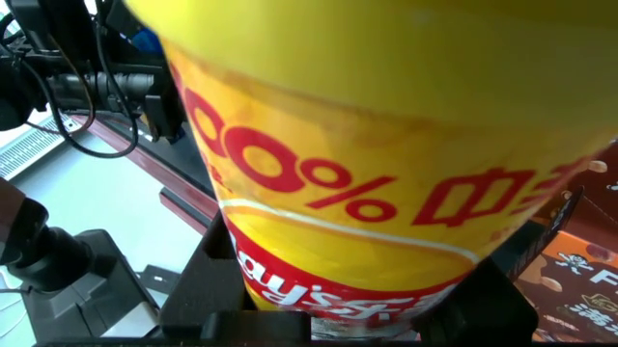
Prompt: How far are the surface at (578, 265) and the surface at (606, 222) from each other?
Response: about 1.1in

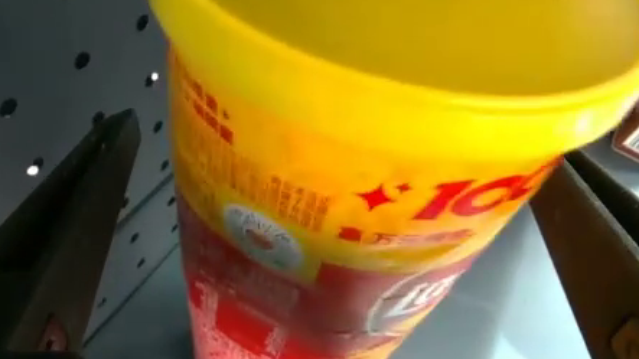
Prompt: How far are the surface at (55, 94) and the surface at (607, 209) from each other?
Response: about 5.4in

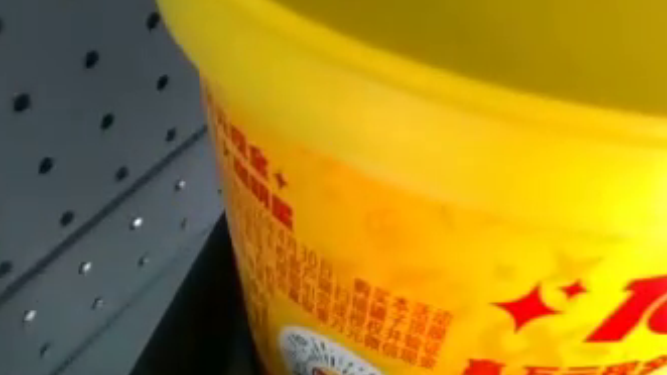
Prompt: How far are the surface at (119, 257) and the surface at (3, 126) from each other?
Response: about 3.4in

